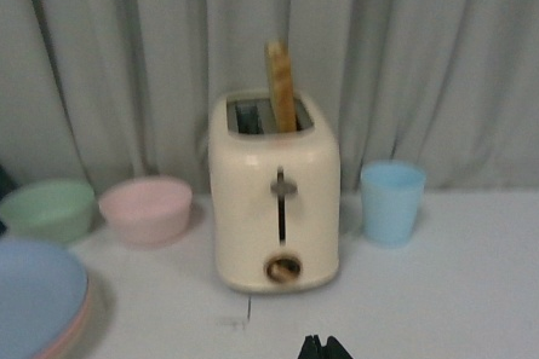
Q1. How much jaw opening does the toaster require?
A1. My estimate is 12cm.

Q2. What is the real-world size of the toaster at its longest?
A2. I'd guess 19cm.

